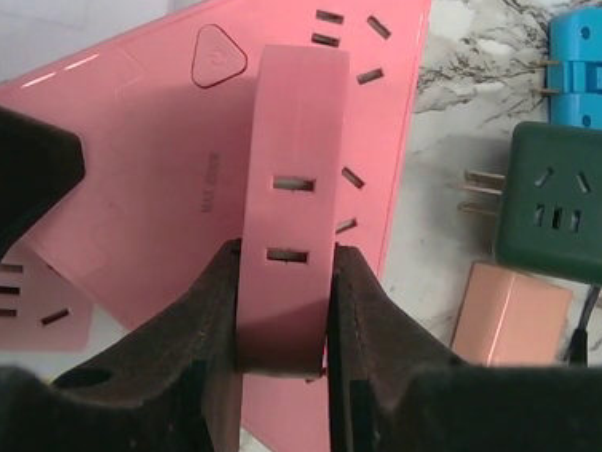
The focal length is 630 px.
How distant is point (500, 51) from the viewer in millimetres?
275

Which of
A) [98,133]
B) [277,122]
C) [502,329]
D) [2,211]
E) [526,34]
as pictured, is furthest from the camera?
[526,34]

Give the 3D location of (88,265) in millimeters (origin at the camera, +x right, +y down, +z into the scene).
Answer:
(-54, 10, 163)

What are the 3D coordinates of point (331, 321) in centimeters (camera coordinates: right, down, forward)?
(0.5, 1.7, 11.2)

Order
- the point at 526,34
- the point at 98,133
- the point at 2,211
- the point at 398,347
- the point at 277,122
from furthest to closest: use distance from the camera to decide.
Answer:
the point at 526,34 > the point at 98,133 > the point at 2,211 > the point at 277,122 > the point at 398,347

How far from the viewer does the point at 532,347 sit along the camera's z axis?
0.262m

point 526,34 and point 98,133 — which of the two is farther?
point 526,34

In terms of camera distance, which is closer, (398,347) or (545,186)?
(398,347)

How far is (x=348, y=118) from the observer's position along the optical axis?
0.163 m

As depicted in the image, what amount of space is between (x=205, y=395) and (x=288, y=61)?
5.7 cm

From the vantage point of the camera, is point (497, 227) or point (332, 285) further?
point (497, 227)

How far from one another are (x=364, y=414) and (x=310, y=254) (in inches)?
1.90

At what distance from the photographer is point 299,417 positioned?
0.573 feet

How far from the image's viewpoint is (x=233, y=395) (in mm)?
122

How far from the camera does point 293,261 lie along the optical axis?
0.111m

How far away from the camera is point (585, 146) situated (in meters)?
0.224

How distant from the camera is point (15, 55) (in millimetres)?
174

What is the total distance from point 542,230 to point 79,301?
16.0cm

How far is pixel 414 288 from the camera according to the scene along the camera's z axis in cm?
26.9

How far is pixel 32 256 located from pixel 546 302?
20.0 centimetres

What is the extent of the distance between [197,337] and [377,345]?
0.026 meters

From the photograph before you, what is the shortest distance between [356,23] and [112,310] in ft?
0.325

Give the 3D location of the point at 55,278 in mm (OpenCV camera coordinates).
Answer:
(-71, 15, 183)
